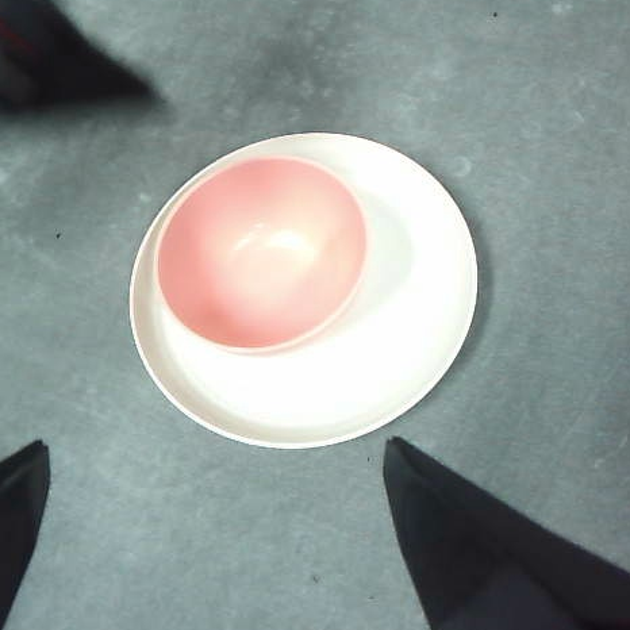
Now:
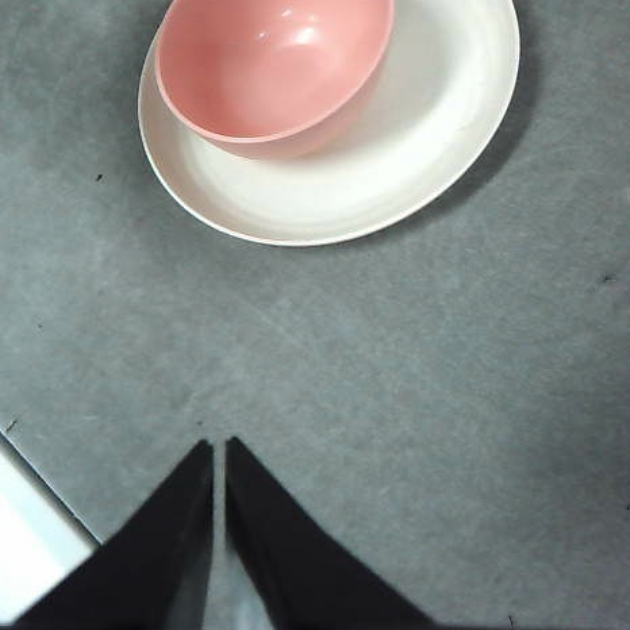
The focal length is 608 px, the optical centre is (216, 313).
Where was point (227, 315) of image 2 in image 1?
[48, 415]
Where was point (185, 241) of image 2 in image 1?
[2, 366]
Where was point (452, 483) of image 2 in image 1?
[245, 487]
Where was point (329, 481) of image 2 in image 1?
[156, 522]
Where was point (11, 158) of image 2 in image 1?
out of view
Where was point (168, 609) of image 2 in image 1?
on the gripper
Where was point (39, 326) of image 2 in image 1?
out of view
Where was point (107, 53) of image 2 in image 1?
out of view
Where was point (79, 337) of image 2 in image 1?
out of view
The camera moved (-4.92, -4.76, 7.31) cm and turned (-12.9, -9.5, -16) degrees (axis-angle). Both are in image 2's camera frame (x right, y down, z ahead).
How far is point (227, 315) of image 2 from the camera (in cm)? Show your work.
Same point in image 1: (48, 415)
Lens distortion: small
Corrected for the turn = (48, 415) rotated by (12.9, 9.5, 16) degrees = (150, 243)
Shift in x = 150 − 227 = -77 px
Pixels from centre = 150 − 216 = -66 px
Depth = (focal length × move right − pixels from centre × move ahead) / shift = (608 × (-4.92) − (-66) × 7.31) / (-77) = (-2991.36 − (-482.46)) / (-77) = -2508.9 / (-77) = 32.6 cm
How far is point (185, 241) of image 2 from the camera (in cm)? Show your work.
Same point in image 1: (2, 366)
Lens distortion: small
Corrected for the turn = (2, 366) rotated by (12.9, 9.5, 16) degrees = (120, 185)
Shift in x = 120 − 185 = -65 px
Pixels from centre = 120 − 216 = -96 px
Depth = (focal length × move right − pixels from centre × move ahead) / shift = (608 × (-4.92) − (-96) × 7.31) / (-65) = (-2991.36 − (-701.76)) / (-65) = -2289.6 / (-65) = 35.2 cm
